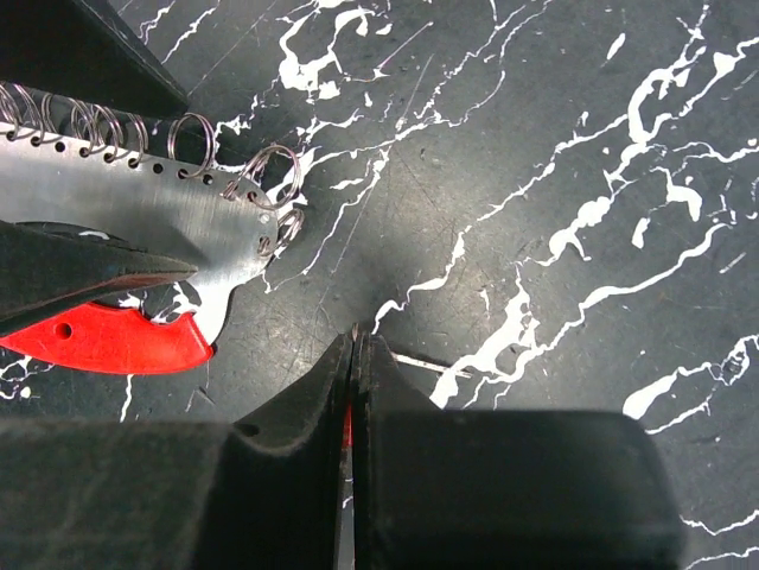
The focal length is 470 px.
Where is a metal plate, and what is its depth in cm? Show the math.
Location: (167, 214)
Opposite edges: (18, 138), (253, 277)
Apparent span = sqrt((253 - 18)^2 + (277 - 138)^2) = 273 px
Physical span ≈ 10.7 cm
Distance from the camera = focal length * physical span / apparent span = 470 * 10.7 / 273 = 18.4 cm
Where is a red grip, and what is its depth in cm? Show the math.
Location: (93, 337)
Opposite edges: (103, 371), (111, 308)
Apparent span = sqrt((111 - 103)^2 + (371 - 308)^2) = 64 px
Physical span ≈ 2.5 cm
Distance from the camera = focal length * physical span / apparent span = 470 * 2.5 / 64 = 18.4 cm
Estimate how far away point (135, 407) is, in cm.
18.9
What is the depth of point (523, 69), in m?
0.172
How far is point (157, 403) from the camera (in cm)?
18.8
